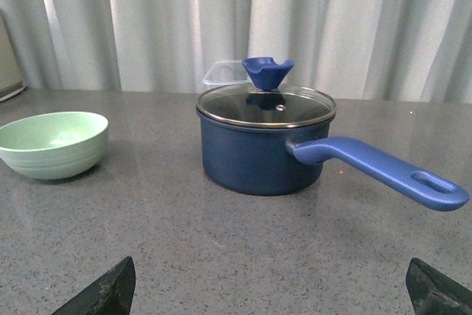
Prompt: How much do the fingers need to go left or right to get in line with the long blue handle at (419, 184)? Reply in plain English.
Response: Approximately 0.116 m right.

Prompt: Q: lateral offset of the dark navy saucepan from the end effector's fingertips. Reply in plain English.
Response: Around 0.023 m right.

Prompt: Given the gripper's current pointing direction, how far ahead of the fingertips is the long blue handle at (419, 184)? Reply in plain English.
Response: Still 0.123 m.

